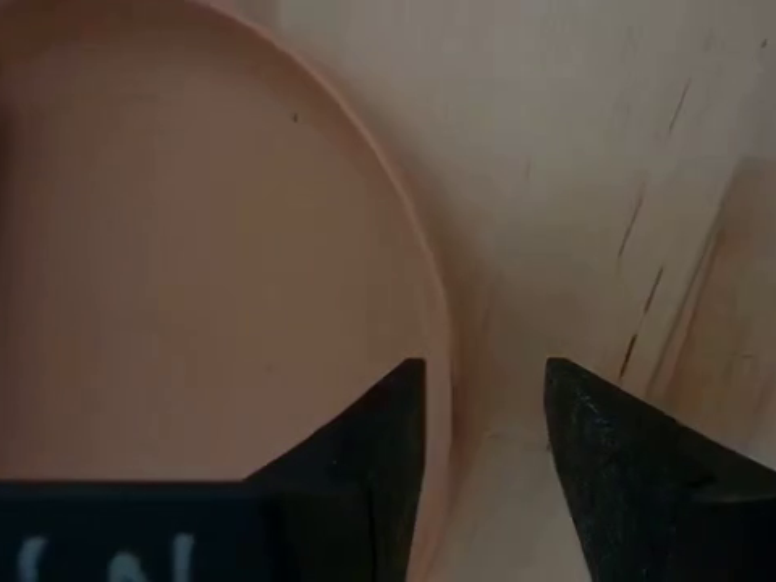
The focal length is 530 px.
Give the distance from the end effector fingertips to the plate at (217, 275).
73 mm
